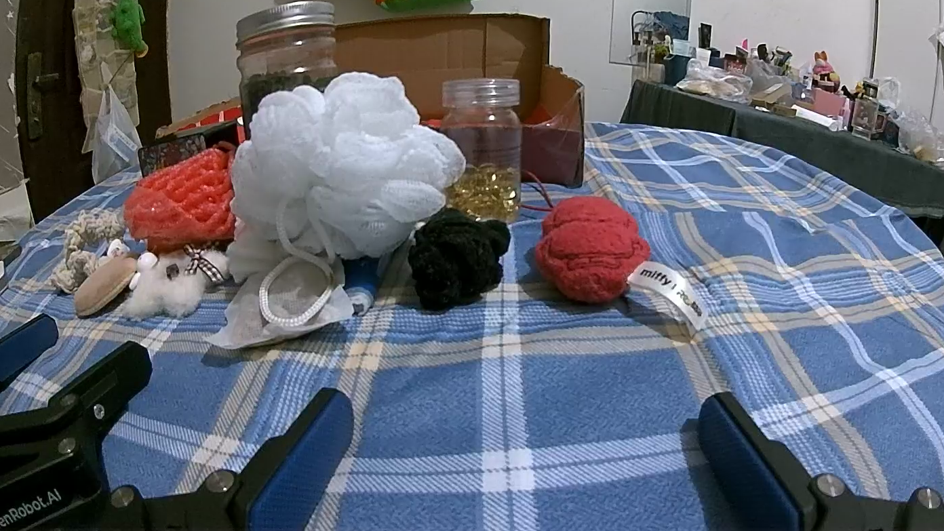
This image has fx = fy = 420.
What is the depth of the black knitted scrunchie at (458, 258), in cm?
15.2
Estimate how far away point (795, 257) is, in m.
0.19
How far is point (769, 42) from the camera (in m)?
1.22
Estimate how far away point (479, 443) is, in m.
0.10
